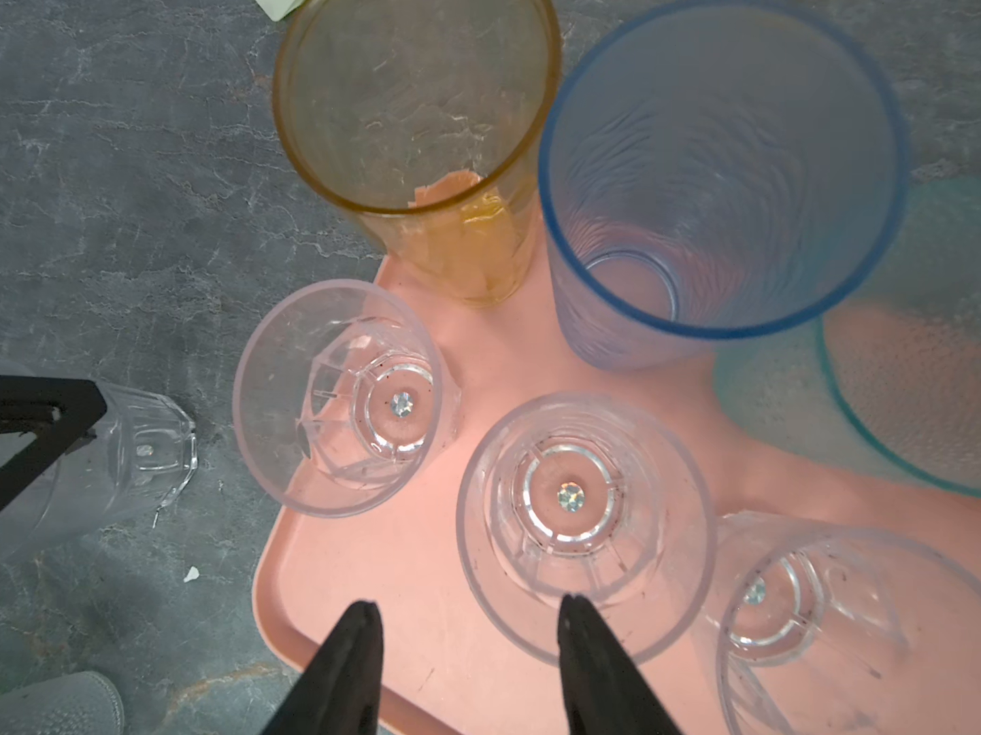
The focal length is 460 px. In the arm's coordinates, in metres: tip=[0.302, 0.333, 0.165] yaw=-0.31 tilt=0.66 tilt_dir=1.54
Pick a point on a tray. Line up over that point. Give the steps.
Tray: at (470, 695)
Going straight down, the gripper lands at: (521, 513)
Error right in the image: about -0.028 m
Error up in the image: about -0.086 m
Image right, in the arm's axes = (cos(yaw), sin(yaw)) = (cos(-0.31), sin(-0.31)) = (0.952, -0.305)
Image up, in the arm's axes = (-sin(yaw), cos(yaw)) = (0.305, 0.952)
Move = error right * image right + error up * image up = -0.028 * (0.952, -0.305) + (-0.086) * (0.305, 0.952) = (-0.053, -0.073) m
New position = tip + move = (0.302, 0.333) + (-0.053, -0.073) = (0.249, 0.260) m
Distance to move = sqrt((-0.053)^2 + (-0.073)^2) = 0.090 m
Lined up already (within 0.02 m)? 0.090 >= 0.02, so no
